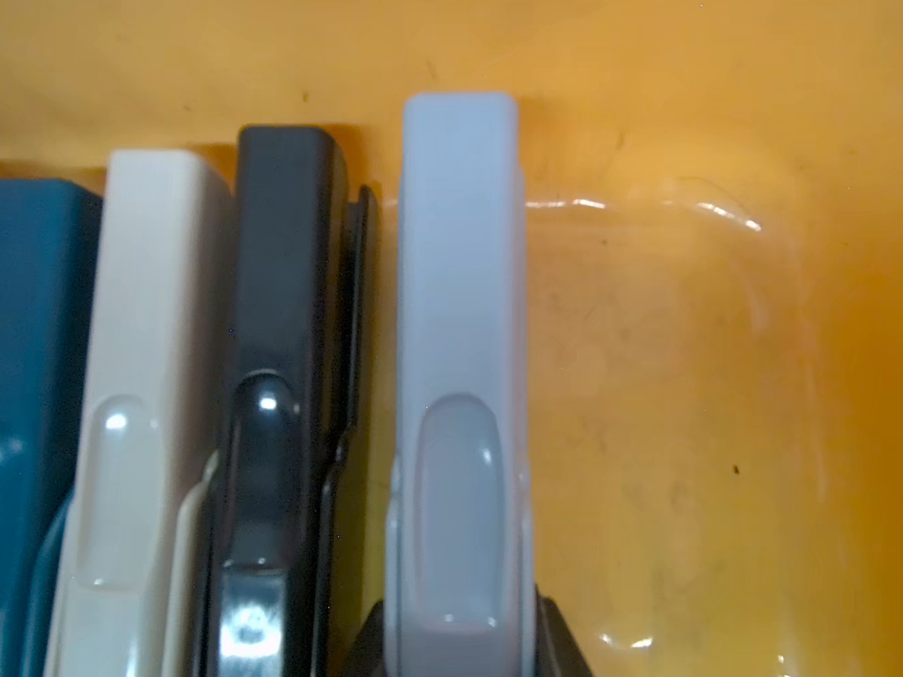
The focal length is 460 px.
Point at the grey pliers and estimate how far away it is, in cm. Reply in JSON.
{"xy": [458, 354], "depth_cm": 8.7}
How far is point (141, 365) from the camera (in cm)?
9.4
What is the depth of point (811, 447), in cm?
12.4
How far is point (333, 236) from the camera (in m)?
0.101
